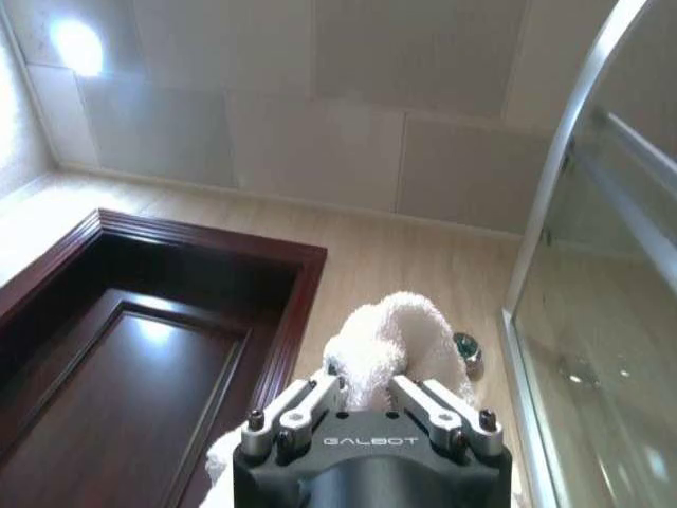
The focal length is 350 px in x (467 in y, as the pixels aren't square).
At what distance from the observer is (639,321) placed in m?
0.54

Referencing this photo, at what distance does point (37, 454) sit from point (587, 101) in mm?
1294

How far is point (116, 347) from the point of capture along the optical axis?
3.203ft

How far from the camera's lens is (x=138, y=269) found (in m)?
1.15

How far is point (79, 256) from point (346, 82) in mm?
921

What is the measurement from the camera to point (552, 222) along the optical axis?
0.78 metres

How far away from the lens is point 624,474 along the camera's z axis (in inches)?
20.99

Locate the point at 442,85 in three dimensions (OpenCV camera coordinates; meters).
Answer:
(0.308, -0.405, 1.040)

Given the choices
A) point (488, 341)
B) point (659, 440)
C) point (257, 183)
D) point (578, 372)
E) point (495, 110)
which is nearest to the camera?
point (659, 440)

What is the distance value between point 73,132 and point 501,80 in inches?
62.08

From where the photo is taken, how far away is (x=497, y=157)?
1.10 m

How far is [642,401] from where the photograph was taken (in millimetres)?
499

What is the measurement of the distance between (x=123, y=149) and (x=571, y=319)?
154.6cm

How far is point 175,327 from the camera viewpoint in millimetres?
1031

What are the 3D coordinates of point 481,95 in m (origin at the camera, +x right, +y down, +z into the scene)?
(0.423, -0.378, 1.031)

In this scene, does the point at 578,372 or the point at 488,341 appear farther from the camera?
the point at 488,341

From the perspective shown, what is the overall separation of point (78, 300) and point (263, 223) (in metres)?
0.59

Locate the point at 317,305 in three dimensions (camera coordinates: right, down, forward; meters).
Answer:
(-0.065, 0.088, 0.965)

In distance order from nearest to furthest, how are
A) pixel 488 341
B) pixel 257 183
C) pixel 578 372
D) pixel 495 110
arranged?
pixel 578 372 → pixel 488 341 → pixel 495 110 → pixel 257 183

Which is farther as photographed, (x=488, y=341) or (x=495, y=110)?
(x=495, y=110)

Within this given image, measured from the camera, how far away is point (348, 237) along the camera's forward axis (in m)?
1.18

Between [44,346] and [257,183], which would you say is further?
[257,183]

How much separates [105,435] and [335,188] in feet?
2.83
